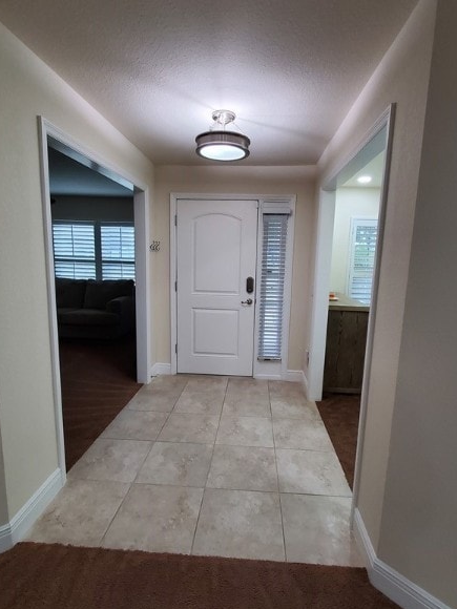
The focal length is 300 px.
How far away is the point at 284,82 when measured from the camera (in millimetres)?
1578

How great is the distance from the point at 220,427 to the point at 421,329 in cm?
184

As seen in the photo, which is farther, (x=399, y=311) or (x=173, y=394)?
(x=173, y=394)

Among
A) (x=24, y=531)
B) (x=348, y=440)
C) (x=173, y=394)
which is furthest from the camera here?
(x=173, y=394)

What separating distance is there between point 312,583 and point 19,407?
1527 mm

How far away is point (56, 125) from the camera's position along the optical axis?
1661mm

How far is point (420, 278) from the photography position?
1.04 m

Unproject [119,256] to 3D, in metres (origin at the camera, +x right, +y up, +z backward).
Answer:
(-2.03, 0.90, -5.74)

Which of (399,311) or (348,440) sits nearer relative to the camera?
(399,311)

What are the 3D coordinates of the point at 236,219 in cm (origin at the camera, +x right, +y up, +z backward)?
(10, 89, -317)

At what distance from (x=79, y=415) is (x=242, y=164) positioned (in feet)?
9.16

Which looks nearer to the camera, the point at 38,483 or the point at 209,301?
the point at 38,483

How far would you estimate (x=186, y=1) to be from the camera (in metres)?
1.10

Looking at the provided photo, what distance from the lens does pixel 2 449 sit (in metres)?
1.37

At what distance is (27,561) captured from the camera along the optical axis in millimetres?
1382

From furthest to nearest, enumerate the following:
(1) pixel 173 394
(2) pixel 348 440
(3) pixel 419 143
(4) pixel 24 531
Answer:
(1) pixel 173 394 → (2) pixel 348 440 → (4) pixel 24 531 → (3) pixel 419 143

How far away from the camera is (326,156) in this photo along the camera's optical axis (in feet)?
8.32

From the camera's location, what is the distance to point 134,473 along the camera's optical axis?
6.43ft

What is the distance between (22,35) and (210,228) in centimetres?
203

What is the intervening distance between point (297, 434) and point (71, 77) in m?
2.76

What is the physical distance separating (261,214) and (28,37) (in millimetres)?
2172

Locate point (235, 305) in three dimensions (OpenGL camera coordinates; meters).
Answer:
(0.09, 0.00, -3.32)

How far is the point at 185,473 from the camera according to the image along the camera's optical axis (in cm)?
195
